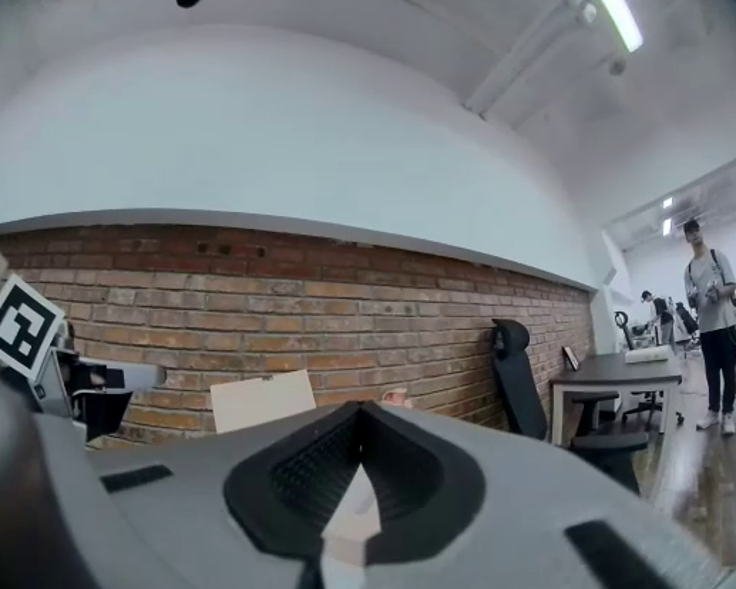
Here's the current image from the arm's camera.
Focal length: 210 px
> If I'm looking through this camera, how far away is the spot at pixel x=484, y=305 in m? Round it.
1.00 meters
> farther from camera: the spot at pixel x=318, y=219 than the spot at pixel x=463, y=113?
no
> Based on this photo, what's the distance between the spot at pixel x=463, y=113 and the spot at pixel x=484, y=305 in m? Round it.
1.47 meters
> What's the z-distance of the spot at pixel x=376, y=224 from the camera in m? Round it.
0.67 meters
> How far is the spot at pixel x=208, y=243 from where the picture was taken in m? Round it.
0.59 meters
